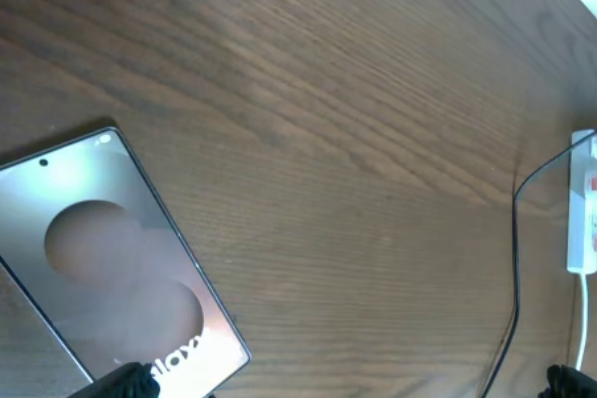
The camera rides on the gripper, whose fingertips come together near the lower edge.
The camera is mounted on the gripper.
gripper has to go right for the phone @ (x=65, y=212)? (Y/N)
N
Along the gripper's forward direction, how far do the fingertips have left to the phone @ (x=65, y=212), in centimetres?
about 12.6cm
